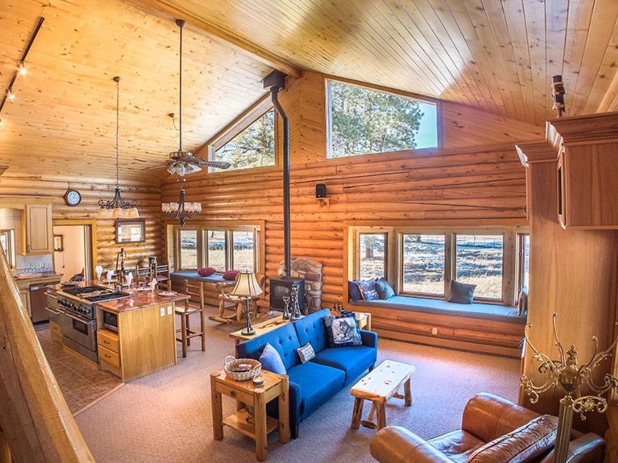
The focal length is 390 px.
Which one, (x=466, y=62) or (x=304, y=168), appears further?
(x=304, y=168)

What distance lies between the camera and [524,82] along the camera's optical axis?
3.74 metres

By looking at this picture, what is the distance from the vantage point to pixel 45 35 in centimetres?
488

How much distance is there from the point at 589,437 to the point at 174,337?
15.5 ft

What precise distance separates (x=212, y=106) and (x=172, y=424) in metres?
5.94

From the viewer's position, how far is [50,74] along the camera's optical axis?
18.1 feet

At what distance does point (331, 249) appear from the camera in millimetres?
7633

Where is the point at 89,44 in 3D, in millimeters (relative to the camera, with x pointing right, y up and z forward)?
(-3116, 2650, 5278)

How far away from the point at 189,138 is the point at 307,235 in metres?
3.58

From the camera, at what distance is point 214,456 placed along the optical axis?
3540 mm

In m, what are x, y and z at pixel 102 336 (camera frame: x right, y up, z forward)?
(-2.83, -1.43, 5.17)

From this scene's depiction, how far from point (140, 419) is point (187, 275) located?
5759mm

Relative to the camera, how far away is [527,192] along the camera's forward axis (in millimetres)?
3370

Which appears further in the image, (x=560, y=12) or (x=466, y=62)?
(x=466, y=62)

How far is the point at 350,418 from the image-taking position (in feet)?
14.0

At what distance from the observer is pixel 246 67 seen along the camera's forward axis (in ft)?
23.0

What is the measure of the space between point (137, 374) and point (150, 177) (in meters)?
6.07

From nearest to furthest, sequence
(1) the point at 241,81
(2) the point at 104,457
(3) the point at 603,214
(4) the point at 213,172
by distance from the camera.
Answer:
(3) the point at 603,214, (2) the point at 104,457, (1) the point at 241,81, (4) the point at 213,172

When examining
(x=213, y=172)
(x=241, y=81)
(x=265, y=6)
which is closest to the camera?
(x=265, y=6)

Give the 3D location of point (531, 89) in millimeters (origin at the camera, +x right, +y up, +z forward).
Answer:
(2139, 1381, 3918)

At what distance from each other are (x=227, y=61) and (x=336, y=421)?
18.8ft

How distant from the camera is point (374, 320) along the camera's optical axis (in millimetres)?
6973

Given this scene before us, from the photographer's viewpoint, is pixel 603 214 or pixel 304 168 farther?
pixel 304 168
